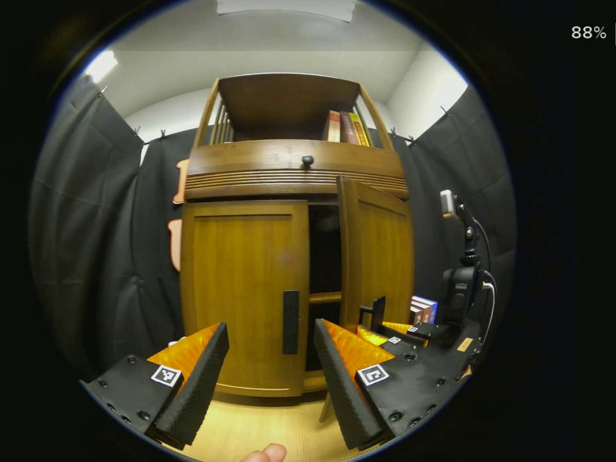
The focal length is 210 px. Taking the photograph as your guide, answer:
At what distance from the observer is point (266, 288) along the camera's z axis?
0.377 meters

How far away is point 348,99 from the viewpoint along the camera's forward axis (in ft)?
2.313

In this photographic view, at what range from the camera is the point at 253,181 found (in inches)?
14.95

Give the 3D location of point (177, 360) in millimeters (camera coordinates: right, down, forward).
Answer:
(-65, 80, 72)

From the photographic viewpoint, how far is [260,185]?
0.382 meters

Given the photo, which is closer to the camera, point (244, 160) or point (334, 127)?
point (244, 160)

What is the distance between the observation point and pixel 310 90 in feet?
2.156

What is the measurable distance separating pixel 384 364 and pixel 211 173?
1.424 ft

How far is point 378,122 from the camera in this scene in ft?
1.967

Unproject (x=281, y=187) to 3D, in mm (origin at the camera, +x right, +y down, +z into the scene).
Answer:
(-50, -96, 388)

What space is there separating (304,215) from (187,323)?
359 mm

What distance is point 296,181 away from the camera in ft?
1.300

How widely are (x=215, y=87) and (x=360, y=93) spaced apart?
0.579 metres

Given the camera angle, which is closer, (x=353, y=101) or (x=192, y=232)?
(x=192, y=232)

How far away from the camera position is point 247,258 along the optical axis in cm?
37.5

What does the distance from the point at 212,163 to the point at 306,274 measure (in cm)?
32.6
